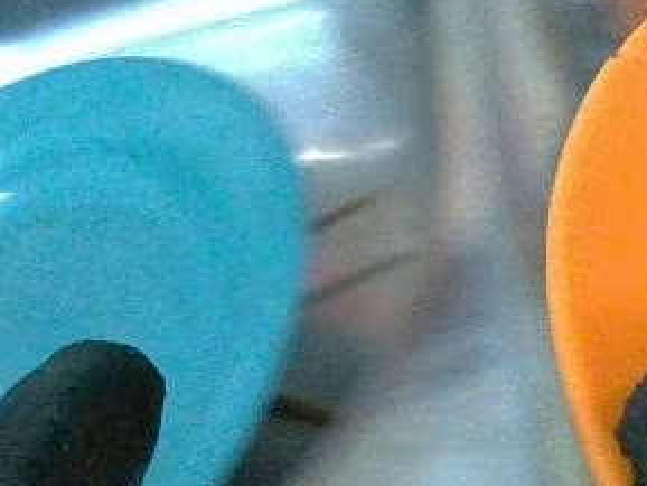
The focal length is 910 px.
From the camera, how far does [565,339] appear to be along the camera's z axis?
0.11m

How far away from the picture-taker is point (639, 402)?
0.10 m

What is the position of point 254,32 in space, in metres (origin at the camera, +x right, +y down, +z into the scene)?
(-0.031, -0.094, 0.411)

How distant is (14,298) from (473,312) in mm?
204

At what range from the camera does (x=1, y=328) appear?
29.0 cm

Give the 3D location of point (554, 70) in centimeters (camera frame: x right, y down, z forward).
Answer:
(4.2, -3.1, 16.4)

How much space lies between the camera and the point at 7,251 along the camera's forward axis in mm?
310

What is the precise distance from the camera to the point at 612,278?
11.5cm

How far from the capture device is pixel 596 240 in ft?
0.38

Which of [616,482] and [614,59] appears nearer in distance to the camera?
[616,482]

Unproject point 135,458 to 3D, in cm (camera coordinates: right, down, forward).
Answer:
(-2.0, 2.3, 9.3)

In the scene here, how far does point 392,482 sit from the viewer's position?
0.12 meters

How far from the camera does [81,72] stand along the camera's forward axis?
1.085ft

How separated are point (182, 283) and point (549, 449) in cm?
16.8

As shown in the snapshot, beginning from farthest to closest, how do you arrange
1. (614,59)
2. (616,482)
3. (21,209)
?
(21,209)
(614,59)
(616,482)

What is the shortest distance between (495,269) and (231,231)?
0.449 ft

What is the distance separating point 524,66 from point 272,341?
86mm

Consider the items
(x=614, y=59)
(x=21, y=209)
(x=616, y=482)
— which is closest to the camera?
(x=616, y=482)

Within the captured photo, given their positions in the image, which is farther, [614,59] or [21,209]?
[21,209]

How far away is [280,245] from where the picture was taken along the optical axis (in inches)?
9.49

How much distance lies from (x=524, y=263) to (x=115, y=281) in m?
0.18
